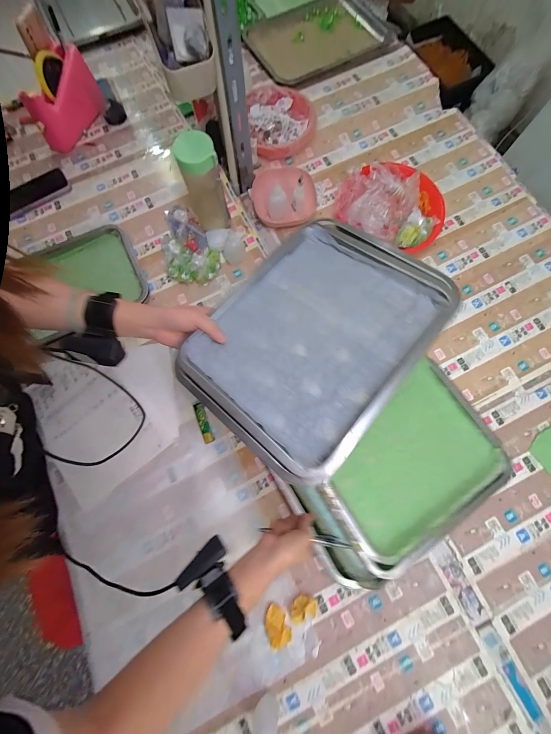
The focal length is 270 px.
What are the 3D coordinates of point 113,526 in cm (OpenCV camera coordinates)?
(-30.0, 29.6, 50.9)

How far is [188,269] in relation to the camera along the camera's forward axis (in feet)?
1.963

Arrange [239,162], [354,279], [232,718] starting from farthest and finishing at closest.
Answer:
[239,162], [232,718], [354,279]

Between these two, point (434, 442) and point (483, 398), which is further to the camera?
point (483, 398)

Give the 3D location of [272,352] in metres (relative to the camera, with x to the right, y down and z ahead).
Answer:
(-0.004, -0.020, 0.382)

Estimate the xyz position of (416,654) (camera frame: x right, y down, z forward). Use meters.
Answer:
(0.237, 0.484, 0.461)

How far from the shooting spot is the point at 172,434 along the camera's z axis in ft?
1.789

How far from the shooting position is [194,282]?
0.615 m

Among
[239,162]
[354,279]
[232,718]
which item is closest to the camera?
[354,279]

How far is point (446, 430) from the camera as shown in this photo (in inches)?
19.56

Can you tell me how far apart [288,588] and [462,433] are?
413 millimetres

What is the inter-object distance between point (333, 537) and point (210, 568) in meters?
0.191

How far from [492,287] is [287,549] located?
675 millimetres

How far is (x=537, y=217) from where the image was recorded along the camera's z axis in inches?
25.55

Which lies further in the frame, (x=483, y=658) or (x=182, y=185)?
(x=182, y=185)

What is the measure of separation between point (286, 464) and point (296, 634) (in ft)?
1.272

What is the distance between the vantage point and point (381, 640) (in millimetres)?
467

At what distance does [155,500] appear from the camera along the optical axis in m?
0.515

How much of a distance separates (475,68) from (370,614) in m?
2.655

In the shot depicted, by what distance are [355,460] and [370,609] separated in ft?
0.856

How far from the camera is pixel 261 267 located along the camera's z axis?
440mm

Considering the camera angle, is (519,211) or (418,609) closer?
(418,609)

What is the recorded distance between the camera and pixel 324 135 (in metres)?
0.691
